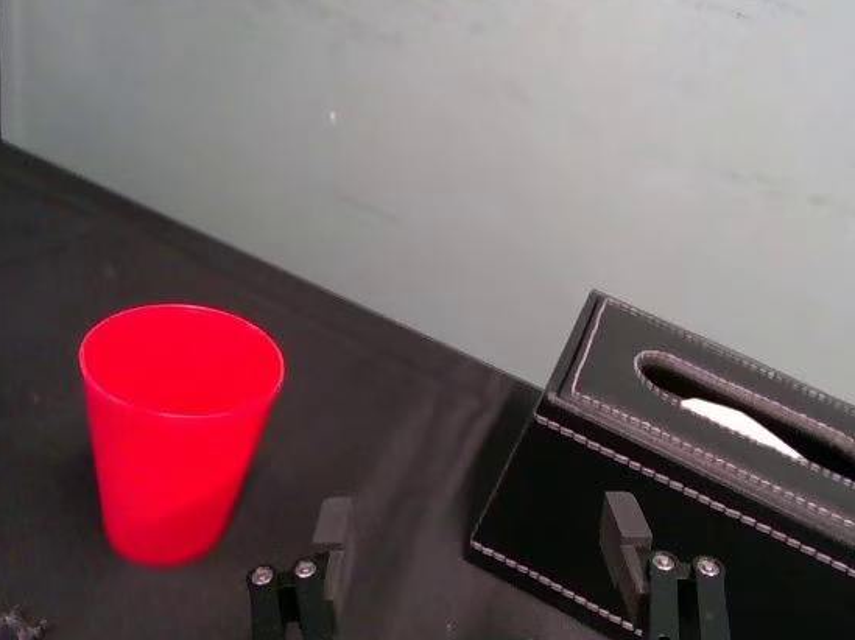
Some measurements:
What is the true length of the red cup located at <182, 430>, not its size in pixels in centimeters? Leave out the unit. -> 9.3
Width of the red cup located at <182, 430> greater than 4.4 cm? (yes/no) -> yes
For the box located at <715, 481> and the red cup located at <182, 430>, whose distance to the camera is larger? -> box
